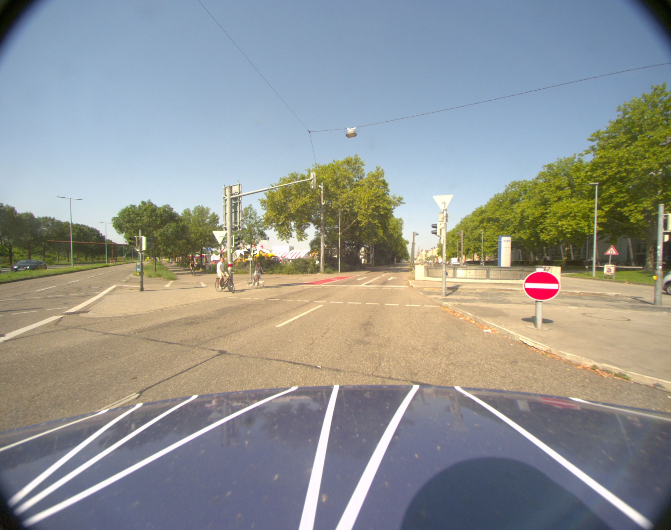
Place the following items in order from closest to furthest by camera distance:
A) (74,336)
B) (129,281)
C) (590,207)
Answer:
(74,336) → (129,281) → (590,207)

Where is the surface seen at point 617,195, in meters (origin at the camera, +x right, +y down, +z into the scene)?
(26.75, -6.83, 22.45)

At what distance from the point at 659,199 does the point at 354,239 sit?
35.5m

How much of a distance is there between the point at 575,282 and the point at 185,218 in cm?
4314

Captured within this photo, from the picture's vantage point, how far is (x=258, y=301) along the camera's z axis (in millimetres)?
10562

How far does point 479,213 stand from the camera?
6504 centimetres

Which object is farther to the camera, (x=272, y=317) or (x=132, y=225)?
(x=132, y=225)

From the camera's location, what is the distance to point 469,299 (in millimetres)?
10119

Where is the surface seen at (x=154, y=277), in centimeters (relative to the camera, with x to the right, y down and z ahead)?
(-1855, 98, 2400)

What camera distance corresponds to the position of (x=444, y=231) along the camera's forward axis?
997cm

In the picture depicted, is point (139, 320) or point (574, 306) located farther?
point (574, 306)

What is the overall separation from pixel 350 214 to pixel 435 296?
3077 cm

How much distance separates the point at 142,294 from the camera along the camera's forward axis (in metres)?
13.4

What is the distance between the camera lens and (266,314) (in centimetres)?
784

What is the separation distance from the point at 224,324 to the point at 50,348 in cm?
325

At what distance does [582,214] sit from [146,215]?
45364mm

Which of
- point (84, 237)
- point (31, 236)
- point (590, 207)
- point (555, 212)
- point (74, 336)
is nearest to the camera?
point (74, 336)

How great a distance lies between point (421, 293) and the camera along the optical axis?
12139mm

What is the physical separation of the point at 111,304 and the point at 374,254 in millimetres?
62731

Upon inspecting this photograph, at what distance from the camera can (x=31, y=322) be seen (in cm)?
702

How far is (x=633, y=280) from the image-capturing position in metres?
18.3

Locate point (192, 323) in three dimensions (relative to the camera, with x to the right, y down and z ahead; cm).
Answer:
(-420, 161, 684)

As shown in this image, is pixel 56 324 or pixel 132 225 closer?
pixel 56 324
